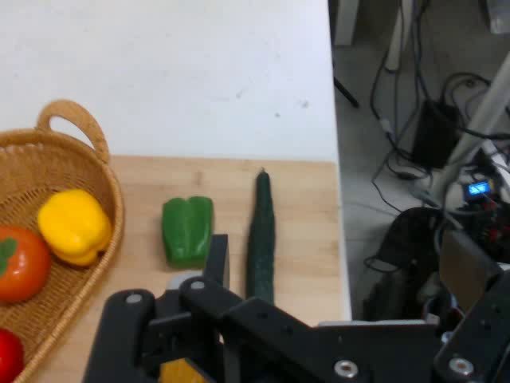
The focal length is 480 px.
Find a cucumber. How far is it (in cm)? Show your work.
Pixel: (260, 240)
Endpoints: (248, 237), (275, 237)
Apparent span = 275 - 248 = 27 px
True span ≈ 3.3 cm
Distance from the camera = focal length × true span / apparent span = 480 × 3.3 / 27 = 58.7 cm
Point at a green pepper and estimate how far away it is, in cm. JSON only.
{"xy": [187, 230], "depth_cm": 55.4}
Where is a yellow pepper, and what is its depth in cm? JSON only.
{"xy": [74, 226], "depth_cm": 54.2}
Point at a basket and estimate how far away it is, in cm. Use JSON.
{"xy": [24, 191], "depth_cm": 63.0}
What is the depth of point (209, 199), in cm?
58.3
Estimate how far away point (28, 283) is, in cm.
53.5
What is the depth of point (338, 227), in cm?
61.6
